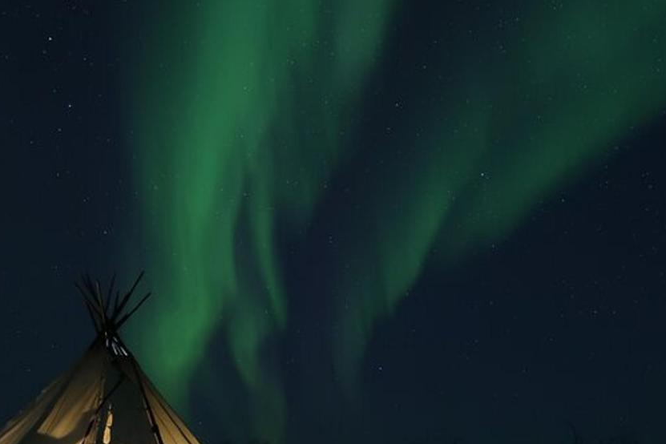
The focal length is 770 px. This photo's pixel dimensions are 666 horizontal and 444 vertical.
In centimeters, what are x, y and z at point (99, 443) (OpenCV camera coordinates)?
(-287, 273, 936)

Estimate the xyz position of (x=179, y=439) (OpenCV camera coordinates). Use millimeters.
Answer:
(-2047, 2913, 10199)

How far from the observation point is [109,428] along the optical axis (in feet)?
31.6

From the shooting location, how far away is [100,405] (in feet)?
31.6

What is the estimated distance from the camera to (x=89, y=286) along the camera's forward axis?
1213 centimetres

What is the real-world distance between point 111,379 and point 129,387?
28 cm

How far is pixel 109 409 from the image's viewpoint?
982cm

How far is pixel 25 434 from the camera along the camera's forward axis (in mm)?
9259

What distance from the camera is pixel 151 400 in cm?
1045

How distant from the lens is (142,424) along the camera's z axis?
9830mm

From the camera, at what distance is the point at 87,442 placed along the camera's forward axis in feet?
30.6

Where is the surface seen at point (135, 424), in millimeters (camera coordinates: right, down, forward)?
(-2532, 2604, 9797)

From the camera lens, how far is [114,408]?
32.4 ft
